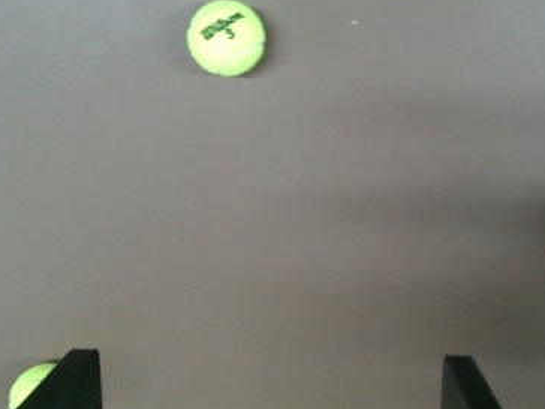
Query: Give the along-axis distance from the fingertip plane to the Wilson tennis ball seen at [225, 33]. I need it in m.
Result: 0.355 meters
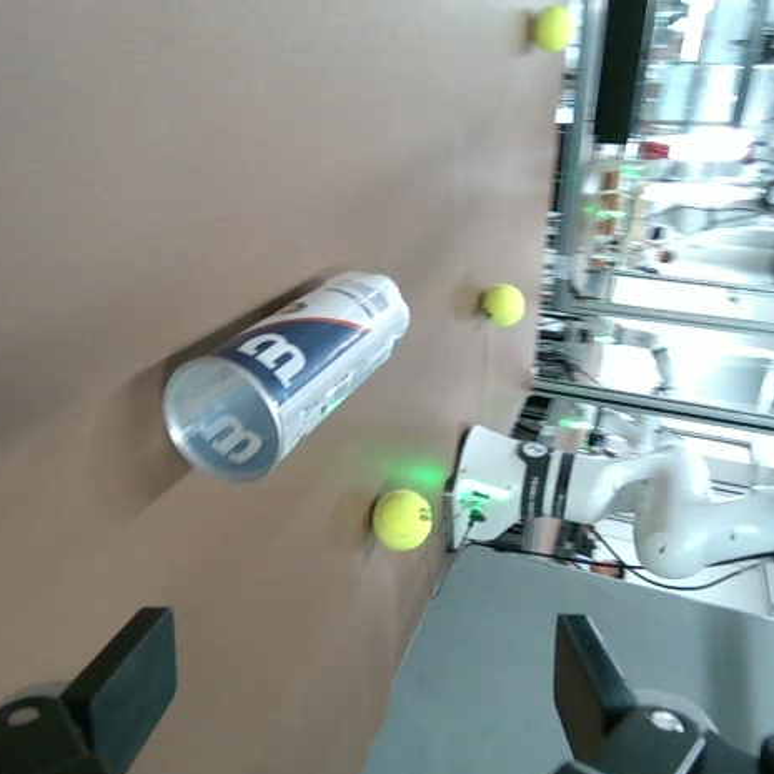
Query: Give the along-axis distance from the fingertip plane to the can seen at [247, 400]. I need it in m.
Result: 0.200 meters
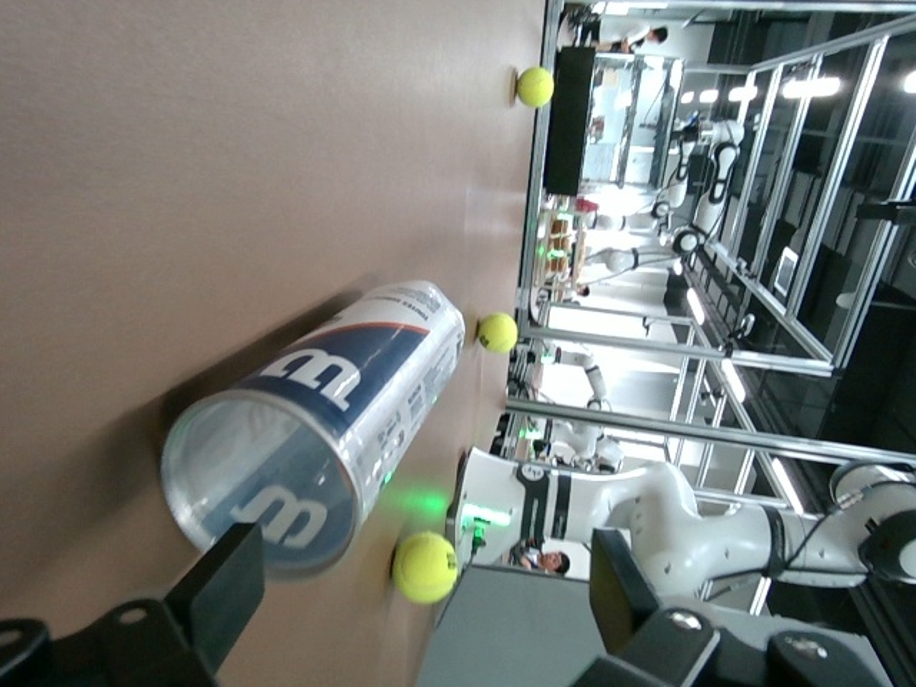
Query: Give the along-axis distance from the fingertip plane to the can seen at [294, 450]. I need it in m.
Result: 0.052 meters
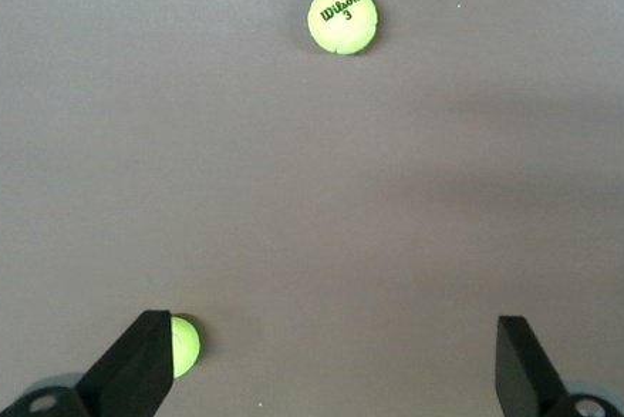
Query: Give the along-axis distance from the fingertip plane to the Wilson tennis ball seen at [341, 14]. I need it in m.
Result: 0.377 meters
